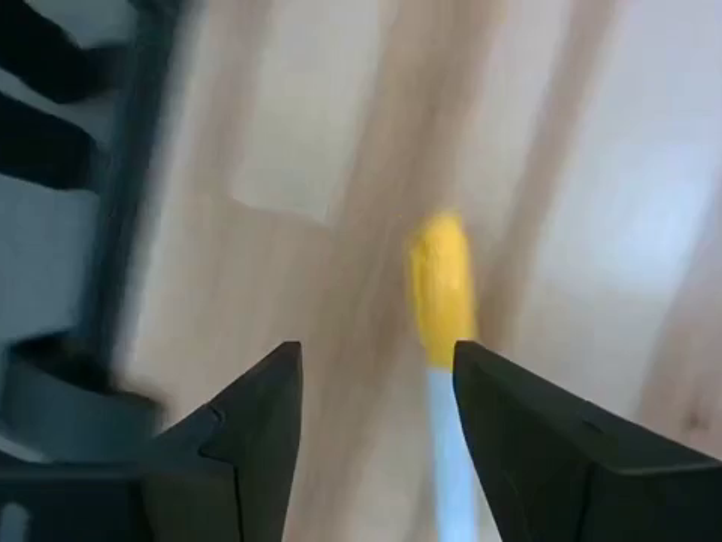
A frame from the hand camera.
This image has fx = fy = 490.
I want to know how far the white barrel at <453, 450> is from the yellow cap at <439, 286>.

Looks like 4.5 cm.

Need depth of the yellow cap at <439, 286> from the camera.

The depth is 12.4 cm.

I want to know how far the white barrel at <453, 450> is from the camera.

Around 13.1 cm.

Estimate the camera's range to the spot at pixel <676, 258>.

Roughly 12.1 cm from the viewpoint.

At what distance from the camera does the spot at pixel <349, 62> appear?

It's roughly 12.9 cm from the lens.

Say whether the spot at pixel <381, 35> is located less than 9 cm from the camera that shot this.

nope

